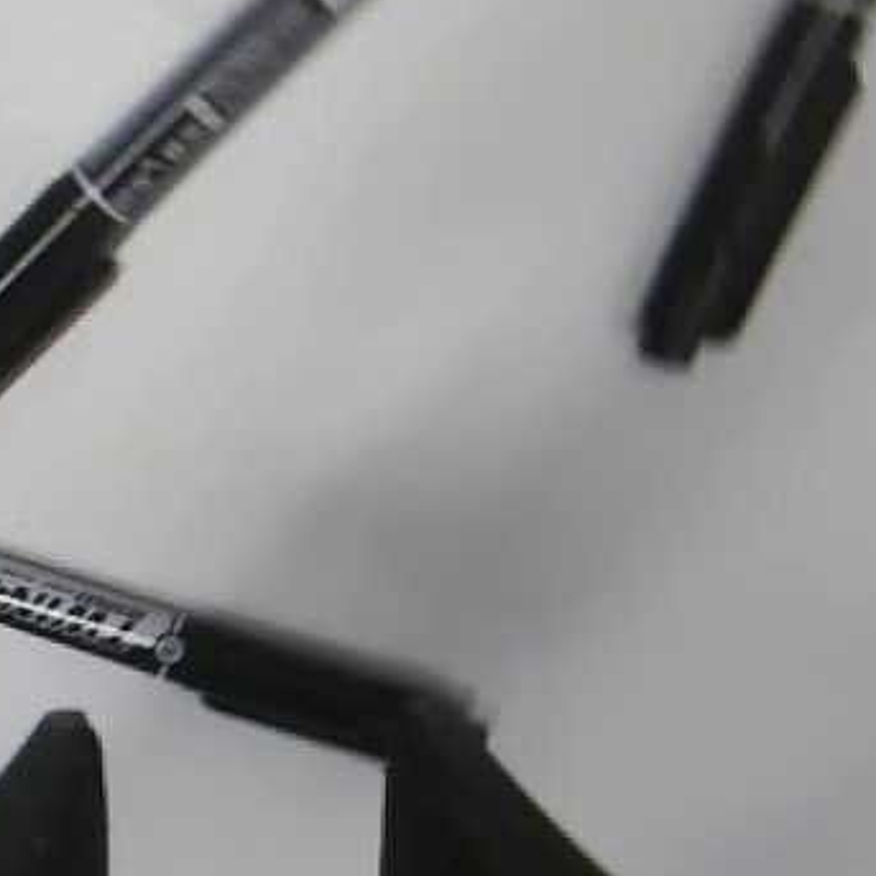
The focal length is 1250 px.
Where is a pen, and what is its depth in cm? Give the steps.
Location: (803, 88)
Endpoints: (719, 144), (808, 188)
Span in the image = √((808 − 719)² + (188 − 144)²) = 99 px
True span ≈ 1.3 cm
Distance = focal length × true span / span in the image = 1250 × 1.3 / 99 = 16.4 cm
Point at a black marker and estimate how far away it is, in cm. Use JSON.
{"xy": [259, 675], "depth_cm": 18.7}
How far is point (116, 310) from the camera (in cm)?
17.6
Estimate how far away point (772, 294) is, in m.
0.17
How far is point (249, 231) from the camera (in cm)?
17.0
